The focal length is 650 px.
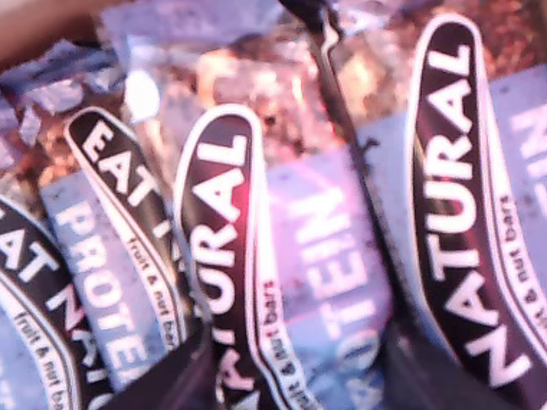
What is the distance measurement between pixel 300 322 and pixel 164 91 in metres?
0.049

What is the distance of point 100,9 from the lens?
0.439ft

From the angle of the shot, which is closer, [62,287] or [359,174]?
[359,174]

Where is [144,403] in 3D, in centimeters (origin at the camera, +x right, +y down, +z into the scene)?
(-1.9, 3.0, 9.7)

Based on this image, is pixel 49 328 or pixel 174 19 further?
pixel 49 328

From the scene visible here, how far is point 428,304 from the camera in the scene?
11.7cm

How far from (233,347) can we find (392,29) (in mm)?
64

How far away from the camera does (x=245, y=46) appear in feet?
0.398

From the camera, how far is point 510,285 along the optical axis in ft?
0.375

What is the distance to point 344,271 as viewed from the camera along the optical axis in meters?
0.119

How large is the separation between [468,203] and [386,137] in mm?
19

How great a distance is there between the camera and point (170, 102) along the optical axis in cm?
11.9

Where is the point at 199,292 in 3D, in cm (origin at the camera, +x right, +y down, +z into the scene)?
(-1.4, 1.6, 12.2)

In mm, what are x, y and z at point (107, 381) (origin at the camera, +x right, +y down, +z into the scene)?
(-38, 41, 152)

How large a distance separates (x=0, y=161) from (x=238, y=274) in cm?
6.8

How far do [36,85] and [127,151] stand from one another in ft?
0.090

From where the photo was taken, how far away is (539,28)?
0.412ft

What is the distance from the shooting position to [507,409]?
3.67 inches

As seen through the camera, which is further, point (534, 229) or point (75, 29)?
point (75, 29)

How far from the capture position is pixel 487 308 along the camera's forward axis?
114 mm

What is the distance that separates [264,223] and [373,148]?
0.024 m
